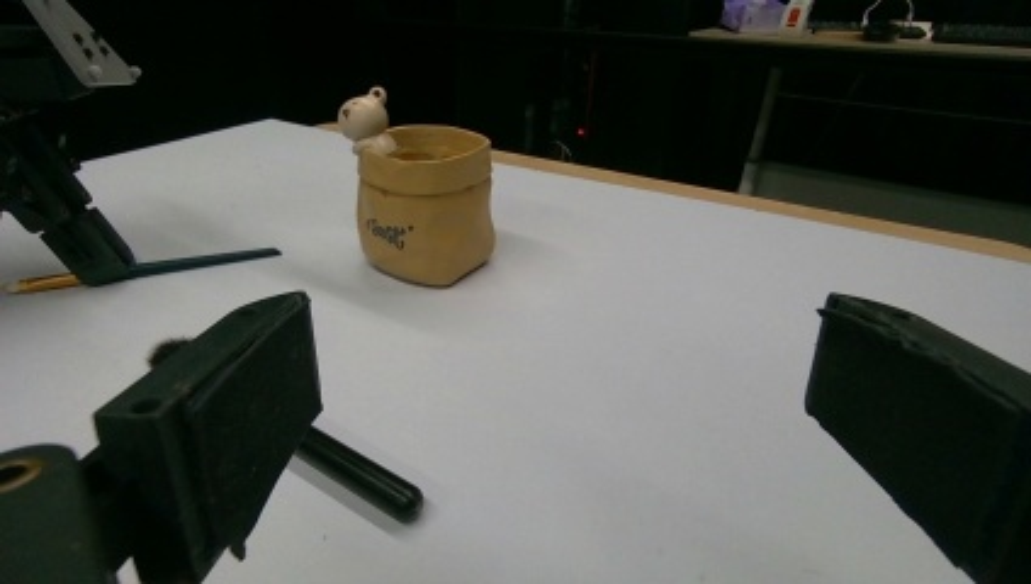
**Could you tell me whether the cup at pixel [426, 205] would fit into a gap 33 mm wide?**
nope

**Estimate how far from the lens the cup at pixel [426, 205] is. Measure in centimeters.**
~28.5 cm

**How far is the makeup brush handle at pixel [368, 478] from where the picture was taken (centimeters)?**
~17.9 cm

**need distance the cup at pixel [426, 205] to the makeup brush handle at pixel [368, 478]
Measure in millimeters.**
~152 mm

